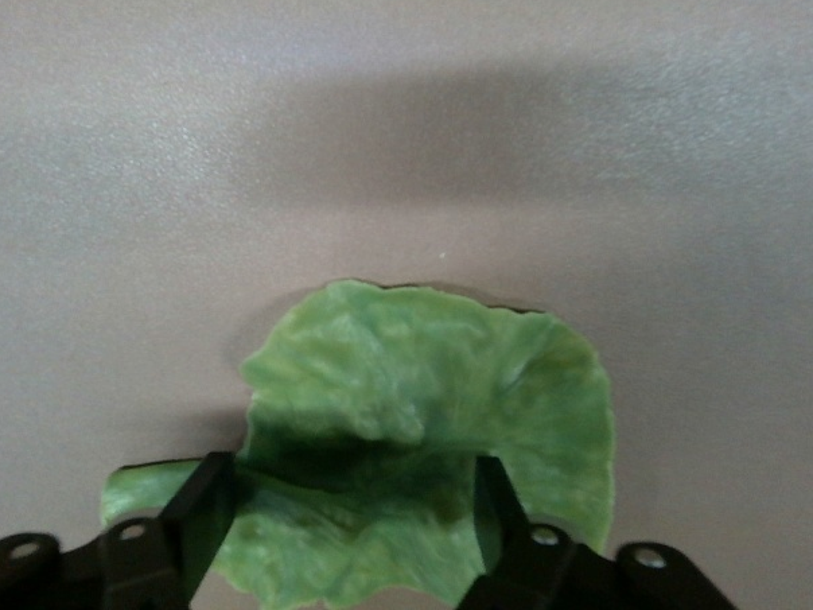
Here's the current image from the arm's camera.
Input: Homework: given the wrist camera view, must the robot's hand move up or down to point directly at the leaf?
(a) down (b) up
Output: (b) up
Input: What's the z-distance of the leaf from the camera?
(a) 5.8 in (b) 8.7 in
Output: (a) 5.8 in
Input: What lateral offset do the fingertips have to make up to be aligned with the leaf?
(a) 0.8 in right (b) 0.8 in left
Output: (a) 0.8 in right
